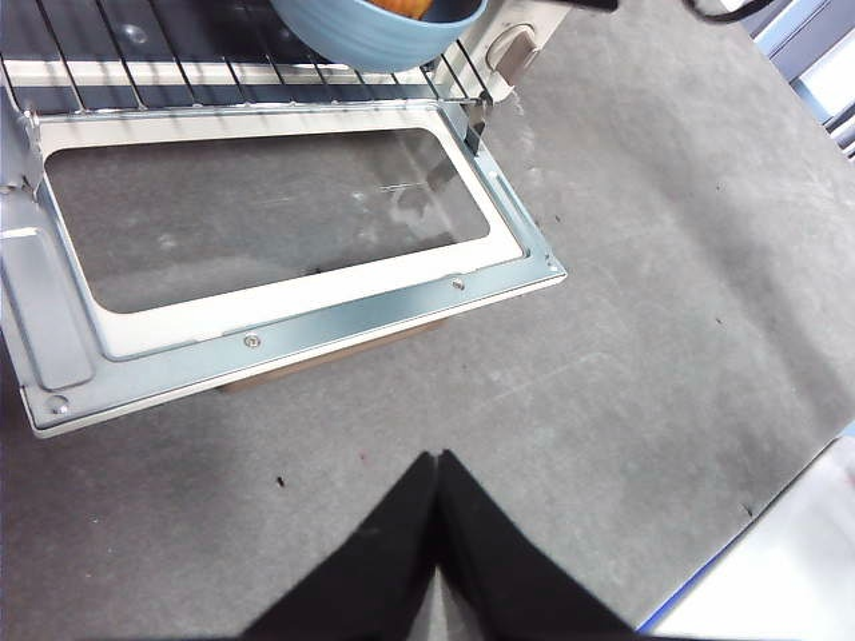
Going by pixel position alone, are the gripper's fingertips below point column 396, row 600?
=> no
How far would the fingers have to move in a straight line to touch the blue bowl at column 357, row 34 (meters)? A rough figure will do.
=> 0.23m
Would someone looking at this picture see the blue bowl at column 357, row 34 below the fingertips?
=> no
